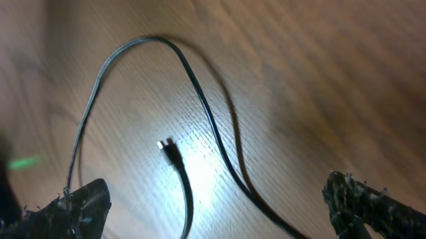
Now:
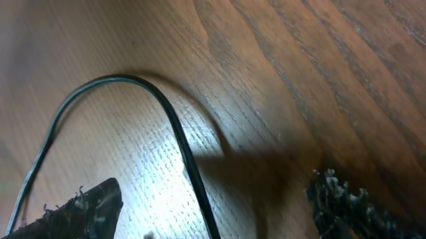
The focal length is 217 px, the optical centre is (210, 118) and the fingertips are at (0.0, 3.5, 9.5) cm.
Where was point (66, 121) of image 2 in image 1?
[107, 79]
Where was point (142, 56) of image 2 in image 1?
[156, 25]
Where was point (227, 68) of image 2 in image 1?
[208, 25]
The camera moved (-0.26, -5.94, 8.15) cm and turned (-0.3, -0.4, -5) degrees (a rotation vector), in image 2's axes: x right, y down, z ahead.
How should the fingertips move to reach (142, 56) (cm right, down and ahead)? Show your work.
Same point in image 1: (156, 25)
Lens distortion: small
Corrected for the turn = (156, 25) rotated by (0.3, 0.4, 5) degrees = (166, 20)
Parallax in y = 20 - 56 = -36 px
Pixels from centre = 20 - 118 = -98 px
Depth = (focal length * move down - pixels from centre * move ahead) / parallax = (217 * (-5.94) - (-98) * 8.15) / (-36) = (-1288.98 - (-798.7)) / (-36) = -490.28 / (-36) = 13.6 cm
Right of the camera = (x - centre x) * depth / focal length = (142 - 210) * 13.6 / 217 = -4.3 cm
Down from the camera = (y - centre y) * depth / focal length = (56 - 118) * 13.6 / 217 = -3.9 cm
Offset = (right, down, depth) - fingertips = (-4.3, -3.9, 13.6) - (0.0, 3.5, 9.5) = (-4.3, -7.4, 4.1) cm
Between the fingers? no
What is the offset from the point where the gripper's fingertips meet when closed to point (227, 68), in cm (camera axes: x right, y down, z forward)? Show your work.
Same point in image 1: (208, 25)
Lens distortion: small
Corrected for the turn = (208, 25) rotated by (0.3, 0.4, 5) degrees = (218, 24)
Parallax in y = 24 - 68 = -44 px
Pixels from centre = 24 - 118 = -94 px
Depth = (focal length * move down - pixels from centre * move ahead) / parallax = (217 * (-5.94) - (-94) * 8.15) / (-44) = (-1288.98 - (-766.1)) / (-44) = -522.88 / (-44) = 11.9 cm
Right of the camera = (x - centre x) * depth / focal length = (227 - 210) * 11.9 / 217 = 0.9 cm
Down from the camera = (y - centre y) * depth / focal length = (68 - 118) * 11.9 / 217 = -2.7 cm
Offset = (right, down, depth) - fingertips = (0.9, -2.7, 11.9) - (0.0, 3.5, 9.5) = (0.9, -6.2, 2.4) cm
Between the fingers? no
